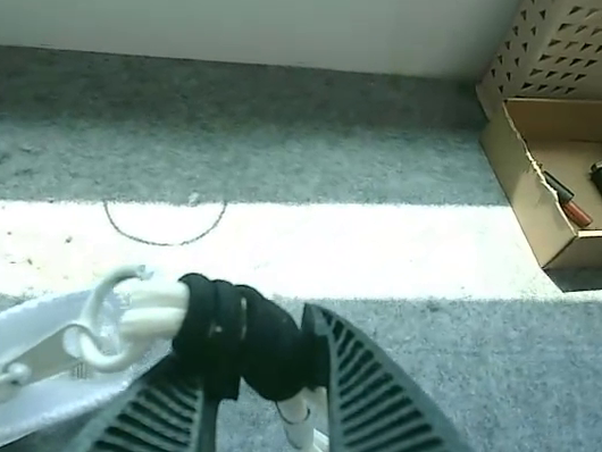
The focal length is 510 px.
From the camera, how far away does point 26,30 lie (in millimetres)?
452

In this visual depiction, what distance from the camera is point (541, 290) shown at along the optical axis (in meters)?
0.397

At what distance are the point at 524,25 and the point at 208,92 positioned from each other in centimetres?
29.8

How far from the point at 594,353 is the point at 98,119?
0.427 m

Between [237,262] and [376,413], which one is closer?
[376,413]

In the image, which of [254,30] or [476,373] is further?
[254,30]

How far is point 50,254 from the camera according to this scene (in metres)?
0.348

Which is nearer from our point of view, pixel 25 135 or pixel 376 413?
pixel 376 413

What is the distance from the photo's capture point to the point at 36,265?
0.342 meters

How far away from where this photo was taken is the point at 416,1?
47.9 centimetres

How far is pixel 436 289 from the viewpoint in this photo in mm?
381

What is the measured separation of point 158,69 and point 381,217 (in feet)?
0.823

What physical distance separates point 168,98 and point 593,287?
392 millimetres

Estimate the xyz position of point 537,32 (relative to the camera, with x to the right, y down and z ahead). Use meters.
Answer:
(0.210, -0.172, 0.452)

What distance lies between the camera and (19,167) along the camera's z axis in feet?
1.275

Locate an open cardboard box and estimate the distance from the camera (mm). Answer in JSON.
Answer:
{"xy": [551, 210], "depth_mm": 399}

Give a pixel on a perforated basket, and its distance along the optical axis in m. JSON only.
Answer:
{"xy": [579, 24], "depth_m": 0.435}

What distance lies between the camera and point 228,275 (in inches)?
14.18

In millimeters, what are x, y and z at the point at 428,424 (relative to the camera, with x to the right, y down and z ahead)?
(22, 34, 88)
